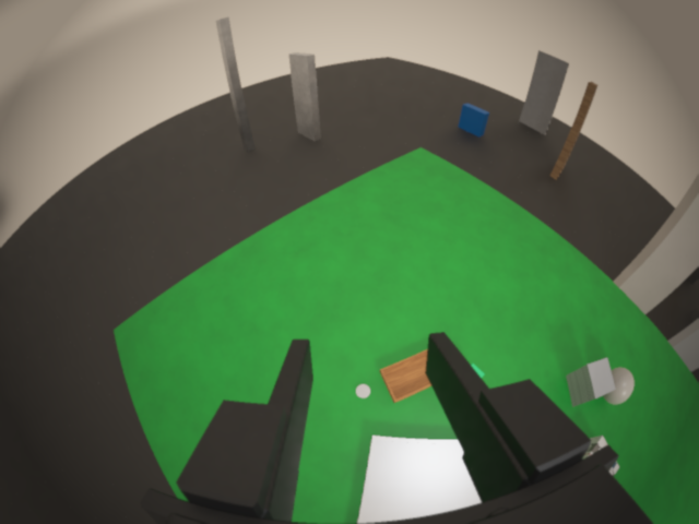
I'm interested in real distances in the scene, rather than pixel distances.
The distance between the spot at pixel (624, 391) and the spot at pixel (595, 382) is 8.1cm.
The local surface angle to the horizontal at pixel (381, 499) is 0°.
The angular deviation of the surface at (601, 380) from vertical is 90°.
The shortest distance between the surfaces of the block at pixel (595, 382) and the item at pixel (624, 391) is 0.8cm.
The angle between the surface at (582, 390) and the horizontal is 90°.
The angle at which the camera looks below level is 53°.
